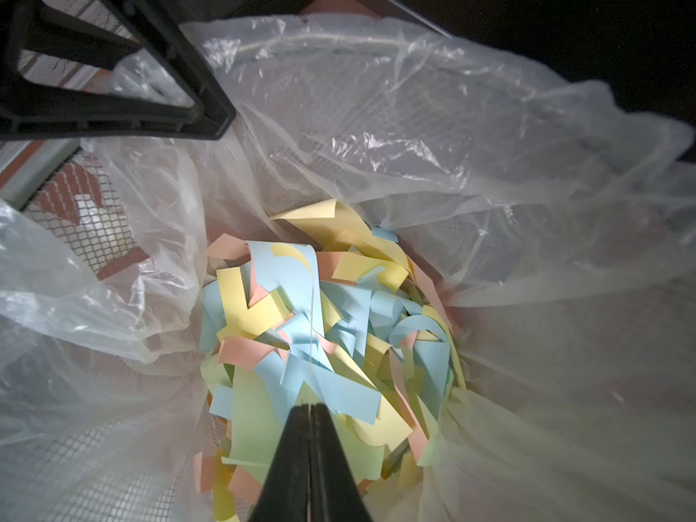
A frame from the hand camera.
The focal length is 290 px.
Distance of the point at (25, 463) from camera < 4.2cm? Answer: no
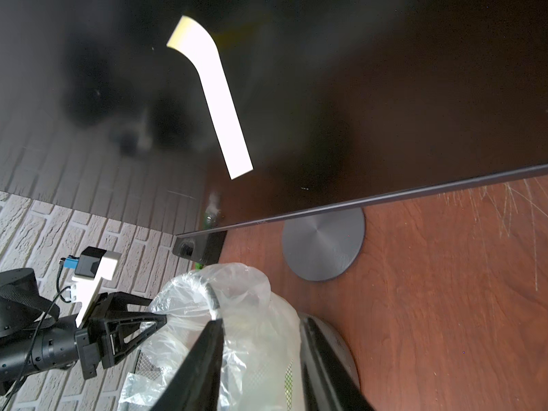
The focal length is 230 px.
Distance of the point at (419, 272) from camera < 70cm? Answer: yes
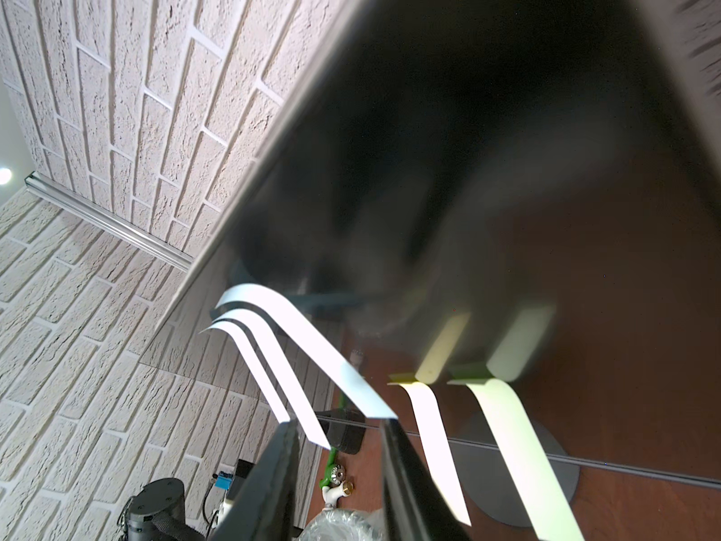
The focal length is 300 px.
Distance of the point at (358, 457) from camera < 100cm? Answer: yes
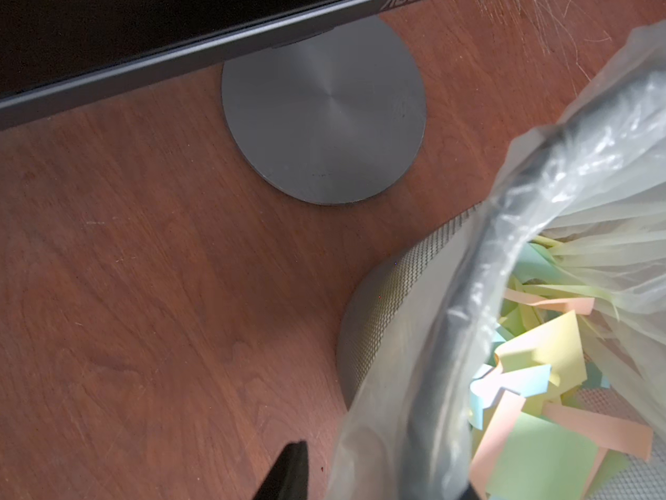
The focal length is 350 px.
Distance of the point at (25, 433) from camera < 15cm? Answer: no
